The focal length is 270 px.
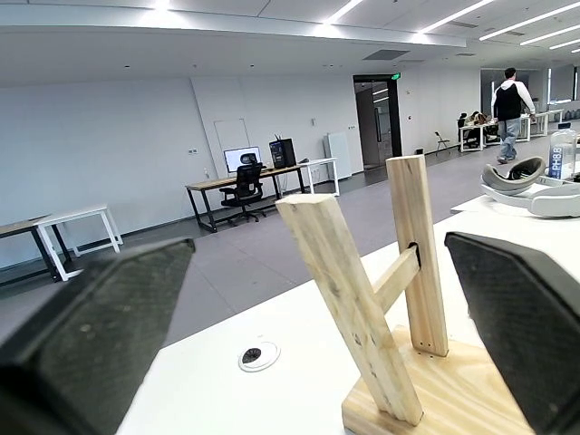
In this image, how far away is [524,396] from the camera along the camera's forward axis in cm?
6.2

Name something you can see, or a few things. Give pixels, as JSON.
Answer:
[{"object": "office chair", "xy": [244, 192]}]

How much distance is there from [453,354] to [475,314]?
0.23 m

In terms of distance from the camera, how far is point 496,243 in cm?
7.3

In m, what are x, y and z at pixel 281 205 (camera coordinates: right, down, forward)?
(-0.011, -0.015, 0.157)

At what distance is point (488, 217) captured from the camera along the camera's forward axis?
71.7 cm

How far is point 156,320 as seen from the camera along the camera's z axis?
0.07 meters

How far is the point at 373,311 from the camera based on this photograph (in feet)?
0.56

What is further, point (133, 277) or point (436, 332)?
point (436, 332)

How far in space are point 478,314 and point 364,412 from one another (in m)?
0.20

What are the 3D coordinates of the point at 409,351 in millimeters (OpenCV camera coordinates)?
(114, 125, 289)

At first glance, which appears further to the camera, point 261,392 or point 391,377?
point 261,392

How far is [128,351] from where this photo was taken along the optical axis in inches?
2.26

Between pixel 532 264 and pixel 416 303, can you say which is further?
pixel 416 303

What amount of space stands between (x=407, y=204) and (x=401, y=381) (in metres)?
0.14

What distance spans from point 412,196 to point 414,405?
0.16m

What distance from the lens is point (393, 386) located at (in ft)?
0.64

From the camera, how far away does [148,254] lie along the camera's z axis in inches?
2.68
